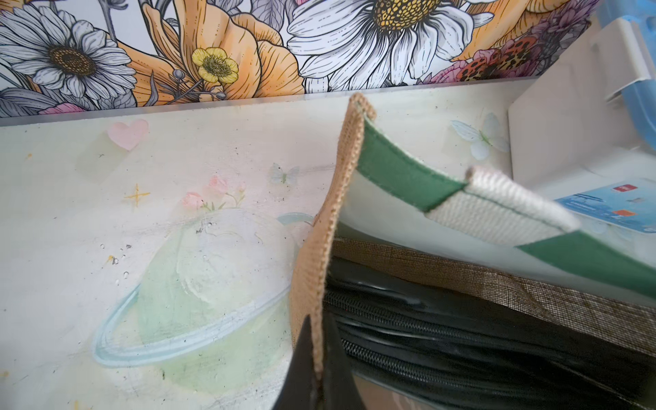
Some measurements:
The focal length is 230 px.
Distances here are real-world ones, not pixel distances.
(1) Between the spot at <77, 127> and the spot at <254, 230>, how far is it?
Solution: 0.289m
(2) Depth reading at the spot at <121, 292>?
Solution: 0.264m
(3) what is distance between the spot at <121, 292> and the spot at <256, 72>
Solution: 0.330m
